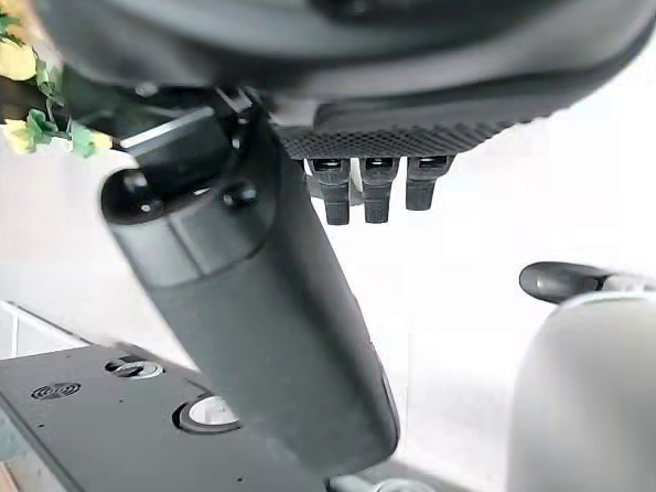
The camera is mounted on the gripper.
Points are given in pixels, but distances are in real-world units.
**If I drew a straight line from pixel (599, 232) to pixel (301, 233), how long would it be? No need to be exact. Spell it out.**
Eight inches

**please estimate depth for pixel (599, 232)
No need to be exact. Spell it out.**
Eight inches

**From the camera's point of view, is pixel (341, 376) more than 4 inches away? Return a boolean.**
False

**Pixel (207, 314) to pixel (390, 76), how far? No need to be exact. Spell it out.**
Two inches

**How far from the camera would you say pixel (332, 399) is? No need to be exact. Spell it out.**
Three inches

**How much distance separates the camera from pixel (390, 76)? No need to be exact. Spell it out.**
Two inches

**Between pixel (301, 233) and pixel (642, 177), how much farther out is the latter? No need to be exact. Spell it out.**
Five inches

